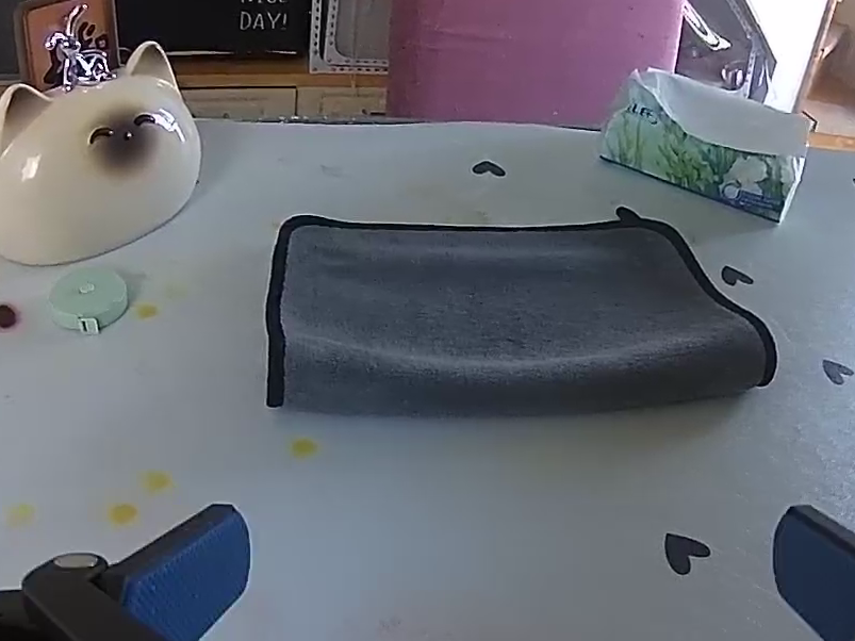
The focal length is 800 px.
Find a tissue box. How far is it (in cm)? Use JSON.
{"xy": [710, 148], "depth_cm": 65.7}
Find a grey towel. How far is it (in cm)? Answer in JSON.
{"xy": [503, 311], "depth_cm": 49.5}
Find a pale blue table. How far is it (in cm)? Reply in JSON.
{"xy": [407, 540], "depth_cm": 35.9}
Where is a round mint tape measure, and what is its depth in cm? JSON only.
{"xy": [94, 299], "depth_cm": 43.5}
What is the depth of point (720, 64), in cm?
234.5
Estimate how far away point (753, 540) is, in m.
0.391
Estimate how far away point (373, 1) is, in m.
1.930
